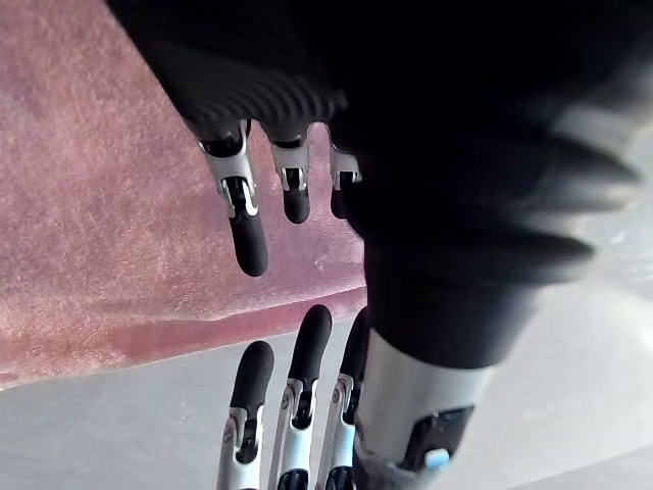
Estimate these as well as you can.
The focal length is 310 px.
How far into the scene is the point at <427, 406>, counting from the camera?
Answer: Maybe 0.075 m.
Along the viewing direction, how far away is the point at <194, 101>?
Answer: Somewhere near 0.081 m.
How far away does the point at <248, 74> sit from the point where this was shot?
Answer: The camera is 0.071 m from the point at <248, 74>.
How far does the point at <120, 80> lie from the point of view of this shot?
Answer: Approximately 0.204 m.
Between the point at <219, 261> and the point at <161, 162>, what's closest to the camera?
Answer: That's the point at <161, 162>.
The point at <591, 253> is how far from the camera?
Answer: 0.068 m from the camera.
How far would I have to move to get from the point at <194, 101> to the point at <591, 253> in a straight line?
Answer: roughly 0.103 m
